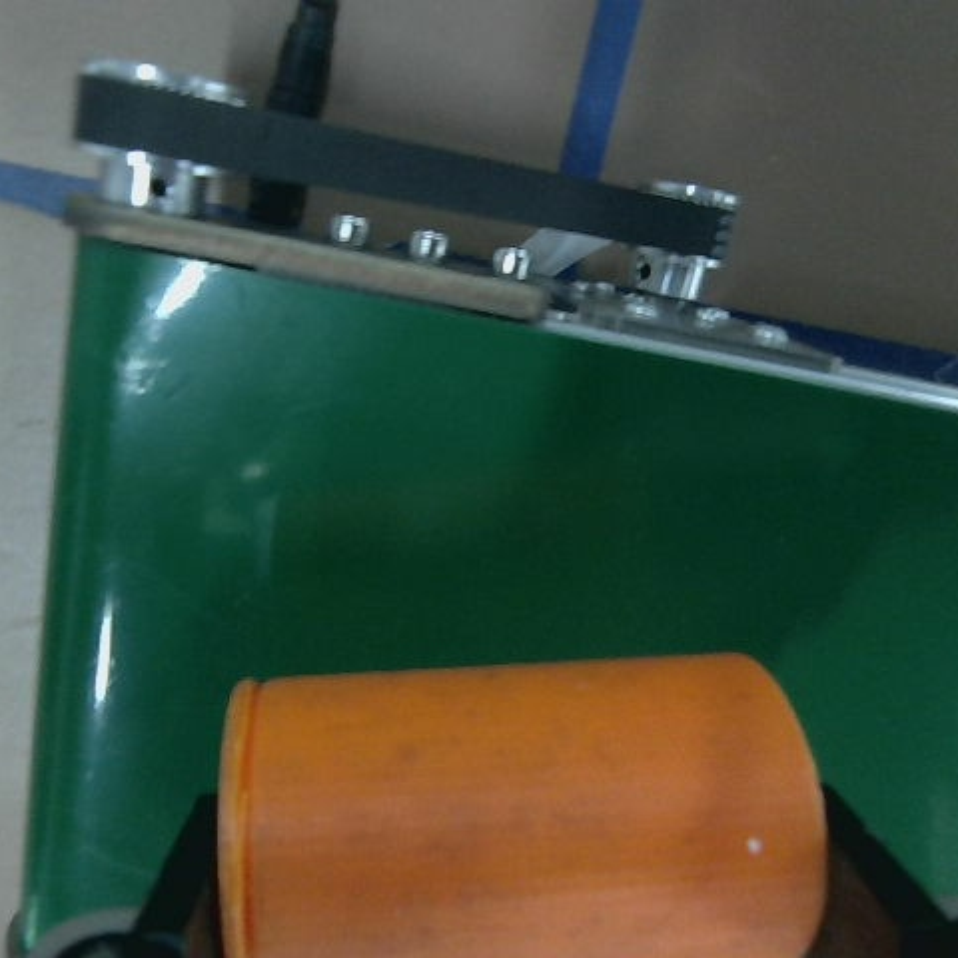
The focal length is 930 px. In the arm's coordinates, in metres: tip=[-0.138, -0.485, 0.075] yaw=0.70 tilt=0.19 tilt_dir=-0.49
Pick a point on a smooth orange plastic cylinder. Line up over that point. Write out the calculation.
Smooth orange plastic cylinder: pixel (585, 809)
Spot straight below the gripper: (492, 751)
Offset right in the picture ≈ 0.007 m
Offset up in the picture ≈ 0.023 m, after correcting for the viewing angle (in raw pixels, the point is below the landing spot)
Picture right, in the arm's axes = (cos(yaw), sin(yaw)) = (cos(0.70), sin(0.70)) = (0.765, 0.644)
Picture up, in the arm's axes = (-sin(yaw), cos(yaw)) = (-0.644, 0.765)
Move = offset right · picture right + offset up · picture up = 0.007 · (0.765, 0.644) + 0.023 · (-0.644, 0.765) = (-0.009, 0.022) m
Target = tip + move = (-0.138, -0.485) + (-0.009, 0.022) = (-0.147, -0.463) m
Distance to move = √((-0.009)² + 0.022²) = 0.024 m
Lined up already (within 0.02 m)? 0.024 ≥ 0.02, so no
